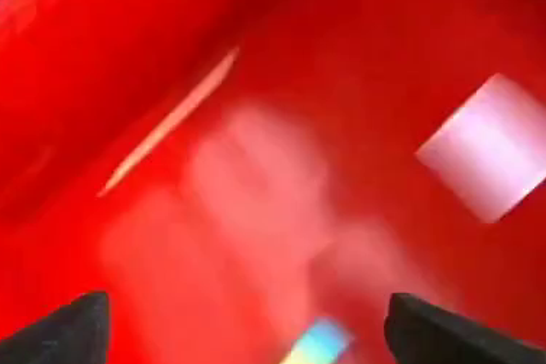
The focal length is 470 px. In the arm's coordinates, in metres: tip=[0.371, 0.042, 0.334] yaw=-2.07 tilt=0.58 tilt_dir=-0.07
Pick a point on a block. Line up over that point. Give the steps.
Block: at (305, 363)
Spot straight below the gripper: (316, 308)
Offset right in the image ≈ -0.011 m
Offset up in the image ≈ -0.046 m
Image right, in the arm's axes = (cos(yaw), sin(yaw)) = (cos(-2.07), sin(-2.07)) = (-0.479, -0.878)
Image up, in the arm's axes = (-sin(yaw), cos(yaw)) = (0.878, -0.479)
Move = offset right × image right + offset up × image up = -0.011 × (-0.479, -0.878) + (-0.046) × (0.878, -0.479) = (-0.035, 0.032) m
New position = tip + move = (0.371, 0.042) + (-0.035, 0.032) = (0.336, 0.074) m
Length of the move = √((-0.035)² + 0.032²) = 0.047 m
Already lined up (within 0.02 m)? 0.047 ≥ 0.02, so no
